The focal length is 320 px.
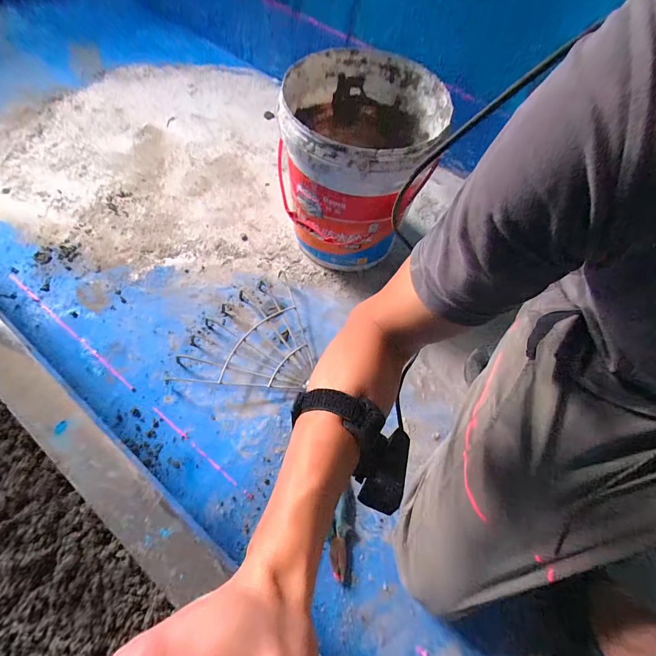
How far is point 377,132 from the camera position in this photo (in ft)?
2.634

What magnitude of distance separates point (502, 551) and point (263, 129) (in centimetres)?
124.3

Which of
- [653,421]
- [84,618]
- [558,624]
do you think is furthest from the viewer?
[558,624]

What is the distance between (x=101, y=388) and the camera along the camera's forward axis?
0.642m

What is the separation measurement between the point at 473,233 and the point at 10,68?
7.269ft

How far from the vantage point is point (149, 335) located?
706 mm

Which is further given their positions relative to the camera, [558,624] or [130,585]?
[558,624]

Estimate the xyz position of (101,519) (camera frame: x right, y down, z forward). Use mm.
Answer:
(-263, 223, 373)

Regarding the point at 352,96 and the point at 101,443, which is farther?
the point at 352,96

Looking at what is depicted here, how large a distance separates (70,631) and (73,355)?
1.603 feet

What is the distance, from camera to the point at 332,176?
56.9cm

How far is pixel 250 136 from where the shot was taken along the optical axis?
1068 mm

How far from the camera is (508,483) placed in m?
0.429

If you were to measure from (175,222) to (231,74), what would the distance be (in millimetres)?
789

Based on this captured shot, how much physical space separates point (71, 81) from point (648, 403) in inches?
80.46

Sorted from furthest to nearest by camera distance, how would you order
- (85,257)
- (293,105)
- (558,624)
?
(85,257) > (293,105) > (558,624)

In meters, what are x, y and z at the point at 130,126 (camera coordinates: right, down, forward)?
(-0.657, -0.669, 1.065)

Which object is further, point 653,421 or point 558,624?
point 558,624

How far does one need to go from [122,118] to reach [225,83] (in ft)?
1.297

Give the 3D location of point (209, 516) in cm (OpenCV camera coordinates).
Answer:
(-20.6, 32.8, 55.7)

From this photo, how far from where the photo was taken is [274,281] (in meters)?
0.803

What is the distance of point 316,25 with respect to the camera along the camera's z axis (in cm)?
101.2

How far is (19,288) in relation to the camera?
74.4 cm
